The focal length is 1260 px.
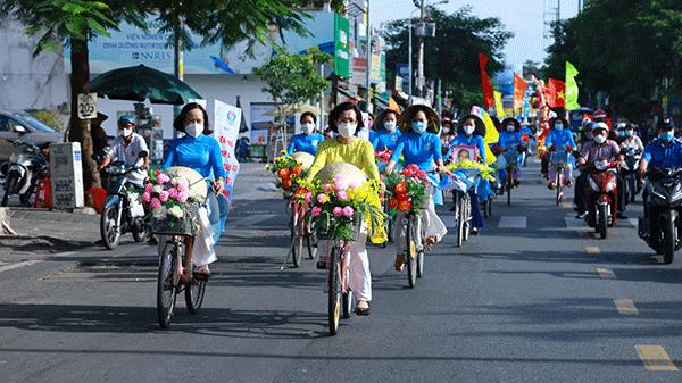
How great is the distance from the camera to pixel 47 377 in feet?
25.5

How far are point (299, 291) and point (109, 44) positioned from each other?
51076 millimetres

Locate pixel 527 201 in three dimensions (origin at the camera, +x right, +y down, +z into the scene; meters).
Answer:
(4.14, 0.23, 27.88)

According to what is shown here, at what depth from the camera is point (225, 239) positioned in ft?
60.6

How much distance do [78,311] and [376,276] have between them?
384 centimetres

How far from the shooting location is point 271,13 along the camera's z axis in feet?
57.9

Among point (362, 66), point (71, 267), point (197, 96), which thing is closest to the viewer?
point (71, 267)

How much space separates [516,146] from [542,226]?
640 cm

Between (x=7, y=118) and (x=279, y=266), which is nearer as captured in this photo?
(x=279, y=266)

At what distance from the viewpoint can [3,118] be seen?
33.3m

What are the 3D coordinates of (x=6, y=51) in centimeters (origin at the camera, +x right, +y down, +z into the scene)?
(-1566, -654, 5884)

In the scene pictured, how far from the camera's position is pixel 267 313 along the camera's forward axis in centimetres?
1064

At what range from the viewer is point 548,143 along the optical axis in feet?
88.9

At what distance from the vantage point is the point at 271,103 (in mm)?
60531

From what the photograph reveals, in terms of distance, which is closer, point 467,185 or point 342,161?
point 342,161

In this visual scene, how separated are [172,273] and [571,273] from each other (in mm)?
5591

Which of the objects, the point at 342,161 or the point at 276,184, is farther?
the point at 276,184

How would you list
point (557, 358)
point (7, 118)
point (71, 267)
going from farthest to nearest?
point (7, 118)
point (71, 267)
point (557, 358)

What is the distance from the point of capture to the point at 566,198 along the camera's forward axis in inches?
1150

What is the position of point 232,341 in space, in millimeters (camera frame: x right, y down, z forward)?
(-790, 1092, 9156)

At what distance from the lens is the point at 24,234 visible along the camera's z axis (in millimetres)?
17391

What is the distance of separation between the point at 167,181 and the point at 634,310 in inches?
164

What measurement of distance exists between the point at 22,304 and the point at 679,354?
5.83m
